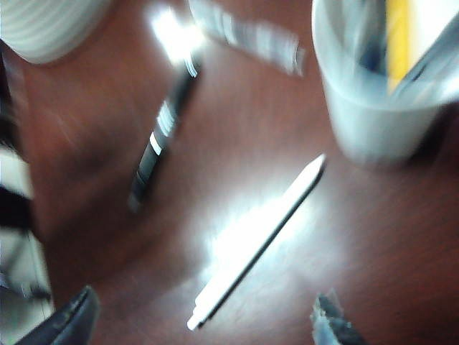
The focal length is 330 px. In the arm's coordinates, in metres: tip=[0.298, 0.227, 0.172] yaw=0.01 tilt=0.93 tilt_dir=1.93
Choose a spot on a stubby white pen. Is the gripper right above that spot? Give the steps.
Stubby white pen: at (259, 246)
Spot straight below the gripper: (305, 286)
Error right in the image: about -0.030 m
Error up in the image: about 0.025 m
Image right, in the arm's axes = (cos(yaw), sin(yaw)) = (cos(0.01), sin(0.01)) = (1.000, 0.010)
Image up, in the arm's axes = (-sin(yaw), cos(yaw)) = (-0.010, 1.000)
Move = error right * image right + error up * image up = -0.030 * (1.000, 0.010) + 0.025 * (-0.010, 1.000) = (-0.030, 0.025) m
Target = tip + move = (0.298, 0.227) + (-0.030, 0.025) = (0.268, 0.252) m
Length of the move = sqrt((-0.030)^2 + 0.025^2) = 0.039 m
Lined up (within 0.02 m)? 0.039 >= 0.02, so no
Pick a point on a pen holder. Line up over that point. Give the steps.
Pen holder: at (380, 107)
Spot straight below the gripper: (305, 286)
Error right in the image: about 0.054 m
Error up in the image: about 0.079 m
Image right, in the arm's axes = (cos(yaw), sin(yaw)) = (cos(0.01), sin(0.01)) = (1.000, 0.010)
Image up, in the arm's axes = (-sin(yaw), cos(yaw)) = (-0.010, 1.000)
Move = error right * image right + error up * image up = 0.054 * (1.000, 0.010) + 0.079 * (-0.010, 1.000) = (0.053, 0.080) m
Target = tip + move = (0.298, 0.227) + (0.053, 0.080) = (0.351, 0.307) m
Length of the move = sqrt(0.053^2 + 0.080^2) = 0.096 m
Lined up before moving (within 0.02 m)? 0.096 >= 0.02, so no
